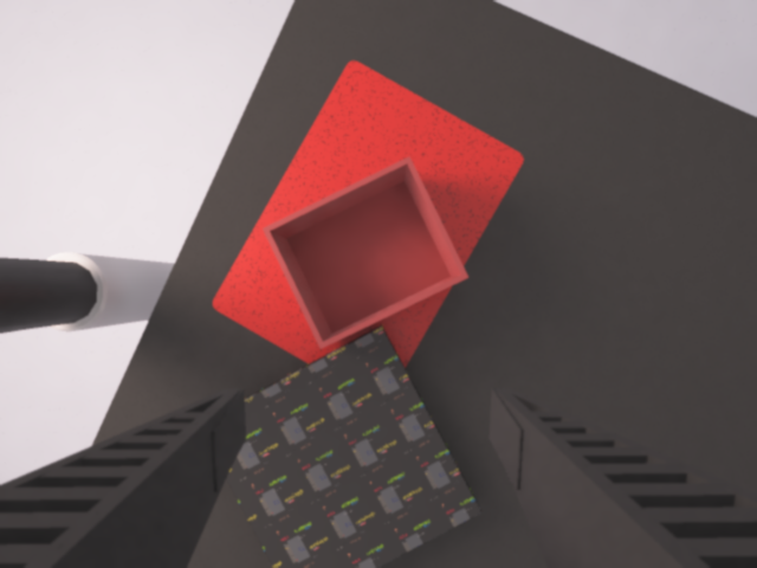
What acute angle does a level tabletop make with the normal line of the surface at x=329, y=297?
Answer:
90 deg
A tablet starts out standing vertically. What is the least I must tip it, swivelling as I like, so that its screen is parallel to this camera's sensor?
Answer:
89 deg
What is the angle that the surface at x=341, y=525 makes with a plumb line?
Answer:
90 deg
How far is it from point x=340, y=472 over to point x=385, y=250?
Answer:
25.1cm
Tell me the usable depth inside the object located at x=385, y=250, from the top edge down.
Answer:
7.4cm
